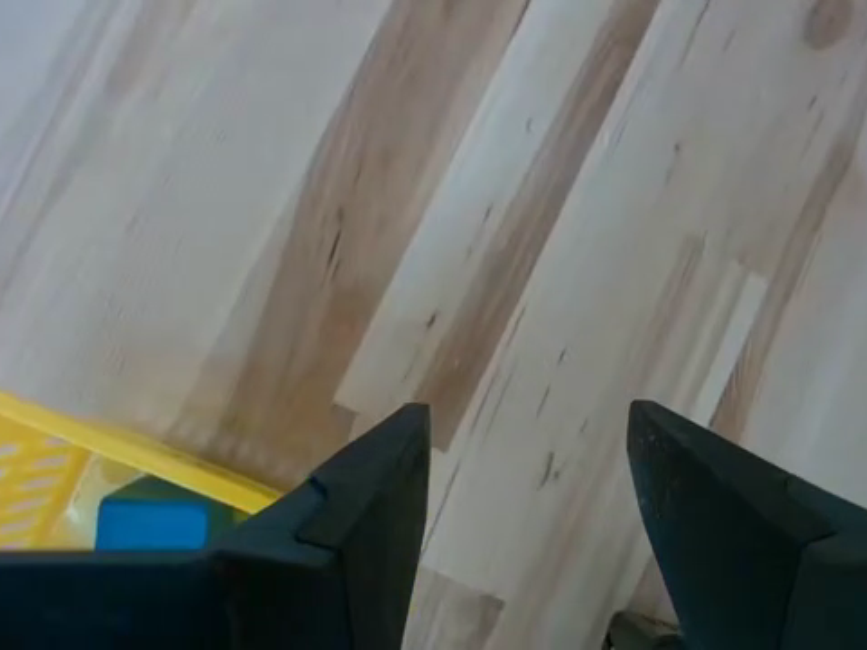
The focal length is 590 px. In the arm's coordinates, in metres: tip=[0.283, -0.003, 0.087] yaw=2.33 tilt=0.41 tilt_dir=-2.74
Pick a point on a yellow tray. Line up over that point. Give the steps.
Yellow tray: at (9, 488)
Going straight down, the gripper lands at: (469, 394)
Offset right in the picture ~ -0.135 m
Offset up in the picture ~ -0.023 m
Picture right, in the arm's axes = (cos(yaw), sin(yaw)) = (cos(2.33), sin(2.33)) = (-0.688, 0.725)
Picture up, in the arm's axes = (-sin(yaw), cos(yaw)) = (-0.725, -0.688)
Move = offset right * picture right + offset up * picture up = -0.135 * (-0.688, 0.725) + (-0.023) * (-0.725, -0.688) = (0.110, -0.082) m
Goal = tip + move = (0.283, -0.003) + (0.110, -0.082) = (0.393, -0.085) m
Distance to move = sqrt(0.110**2 + (-0.082)**2) = 0.137 m
Already lined up (within 0.02 m)? 0.137 >= 0.02, so no
